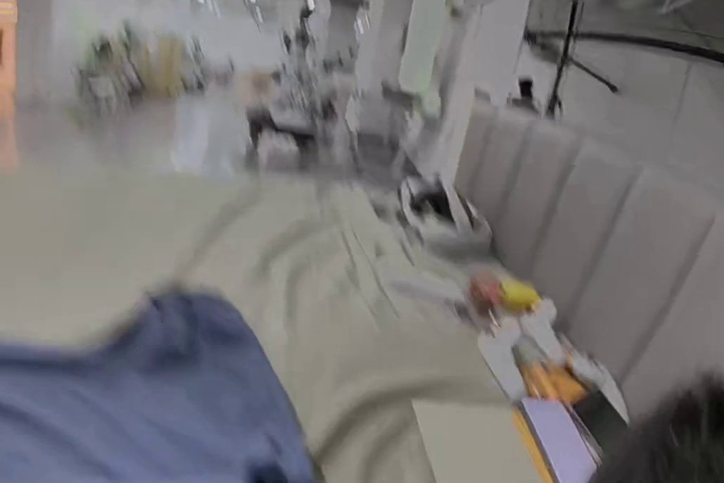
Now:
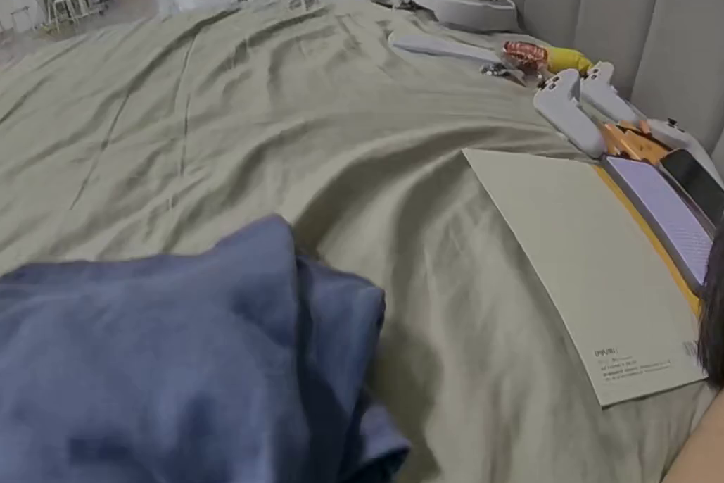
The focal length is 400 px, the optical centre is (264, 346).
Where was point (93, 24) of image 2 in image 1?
[116, 123]
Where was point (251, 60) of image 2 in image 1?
[272, 280]
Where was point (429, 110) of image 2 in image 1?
[398, 359]
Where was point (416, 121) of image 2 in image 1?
[386, 371]
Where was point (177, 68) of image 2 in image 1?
[212, 266]
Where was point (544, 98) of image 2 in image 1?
[488, 344]
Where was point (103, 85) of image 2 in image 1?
[150, 261]
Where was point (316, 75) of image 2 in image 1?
[321, 309]
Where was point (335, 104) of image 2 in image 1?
[331, 346]
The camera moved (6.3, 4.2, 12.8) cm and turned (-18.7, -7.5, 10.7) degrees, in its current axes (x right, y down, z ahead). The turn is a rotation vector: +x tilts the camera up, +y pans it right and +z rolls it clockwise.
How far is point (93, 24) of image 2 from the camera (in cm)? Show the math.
Same point in image 1: (116, 123)
Lens distortion: too large to triangulate
Depth ≈ 334.7 cm
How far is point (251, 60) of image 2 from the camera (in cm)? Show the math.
Same point in image 1: (272, 280)
Lens distortion: too large to triangulate
Depth ≈ 39.5 cm
